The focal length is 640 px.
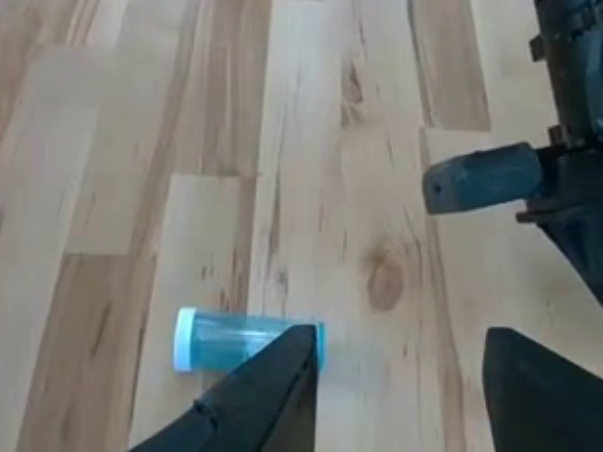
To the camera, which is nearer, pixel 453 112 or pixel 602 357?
pixel 602 357

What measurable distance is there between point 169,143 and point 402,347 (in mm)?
162

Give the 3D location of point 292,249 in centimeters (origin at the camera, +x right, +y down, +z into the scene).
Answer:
(-0.4, 1.2, 31.3)

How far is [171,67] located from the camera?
374 millimetres

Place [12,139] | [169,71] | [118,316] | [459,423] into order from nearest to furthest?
[459,423], [118,316], [12,139], [169,71]

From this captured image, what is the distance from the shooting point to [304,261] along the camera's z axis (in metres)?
0.310

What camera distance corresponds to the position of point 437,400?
0.275 m

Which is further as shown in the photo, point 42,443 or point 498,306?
point 498,306

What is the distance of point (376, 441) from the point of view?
0.869 feet

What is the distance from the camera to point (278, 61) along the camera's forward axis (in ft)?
1.247

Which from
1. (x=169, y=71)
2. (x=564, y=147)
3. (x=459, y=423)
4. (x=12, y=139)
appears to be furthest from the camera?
(x=169, y=71)

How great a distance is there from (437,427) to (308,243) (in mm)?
107

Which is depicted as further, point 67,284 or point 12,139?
point 12,139

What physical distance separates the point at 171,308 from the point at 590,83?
0.657ft

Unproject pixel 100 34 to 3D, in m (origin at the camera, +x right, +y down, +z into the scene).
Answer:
(-0.116, -0.112, 0.385)

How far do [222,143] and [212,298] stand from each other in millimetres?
91

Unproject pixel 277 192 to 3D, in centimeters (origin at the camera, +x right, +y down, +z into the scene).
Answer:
(-1.2, -1.7, 33.1)

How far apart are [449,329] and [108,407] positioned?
0.506ft

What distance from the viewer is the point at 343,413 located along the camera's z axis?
0.271 metres

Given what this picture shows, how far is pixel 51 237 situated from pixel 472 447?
0.710 ft

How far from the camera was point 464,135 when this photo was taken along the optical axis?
0.358 m

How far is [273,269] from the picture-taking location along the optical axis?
1.006 ft

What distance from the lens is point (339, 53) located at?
387 mm
